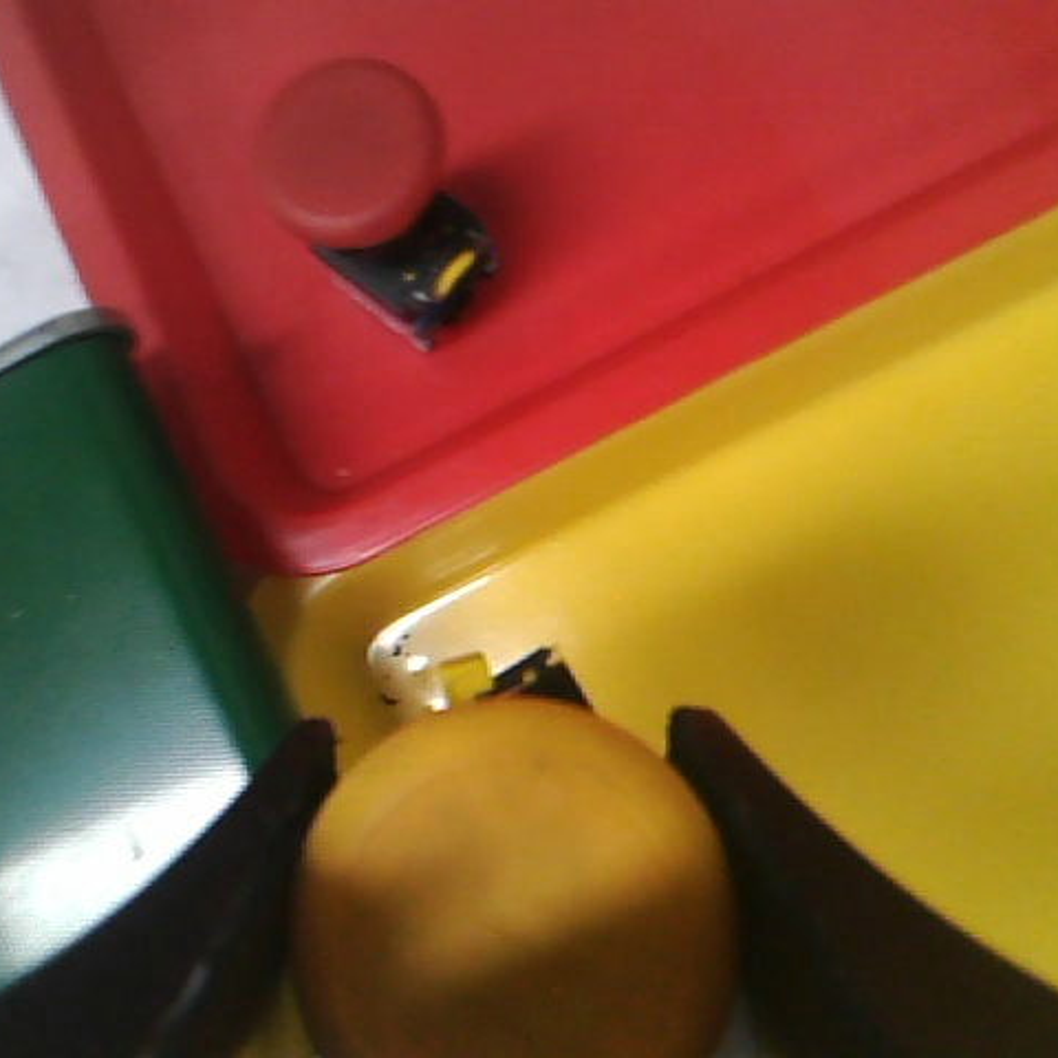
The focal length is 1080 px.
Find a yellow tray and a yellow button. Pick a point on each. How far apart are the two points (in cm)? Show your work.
Yellow tray: at (948, 549), depth ≈ 26.1 cm
Yellow button: at (510, 871), depth ≈ 8.5 cm
Difference across the image ≈ 10.8 cm
Depth difference = 26.1 - 8.5 = 17.6 cm
Straight-line distance = sqrt(difference across the image^2 + depth difference^2) = sqrt(10.8^2 + 17.6^2) = 20.6 cm
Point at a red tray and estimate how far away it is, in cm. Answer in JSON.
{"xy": [726, 153], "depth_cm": 27.9}
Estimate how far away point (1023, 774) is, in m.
0.252
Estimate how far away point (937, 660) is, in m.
0.258
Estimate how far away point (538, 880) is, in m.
0.085
